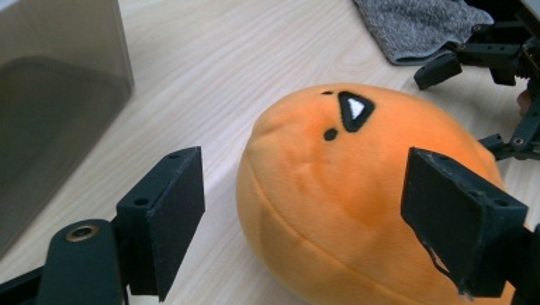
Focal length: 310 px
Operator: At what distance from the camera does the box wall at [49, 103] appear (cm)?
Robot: 18.1
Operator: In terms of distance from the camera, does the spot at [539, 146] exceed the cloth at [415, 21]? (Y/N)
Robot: N
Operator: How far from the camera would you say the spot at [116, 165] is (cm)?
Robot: 22.5
